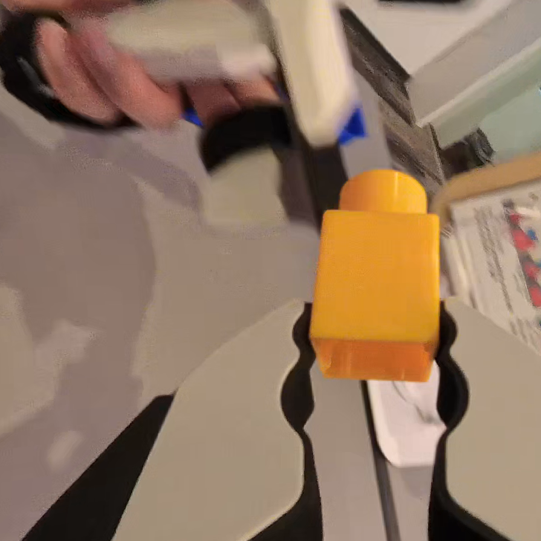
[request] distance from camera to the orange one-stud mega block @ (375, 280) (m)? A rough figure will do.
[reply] 0.12 meters
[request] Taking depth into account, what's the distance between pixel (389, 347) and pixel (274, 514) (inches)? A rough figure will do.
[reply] 2 inches
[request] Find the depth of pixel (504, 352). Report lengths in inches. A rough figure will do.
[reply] 4 inches
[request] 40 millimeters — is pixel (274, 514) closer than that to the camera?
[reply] no
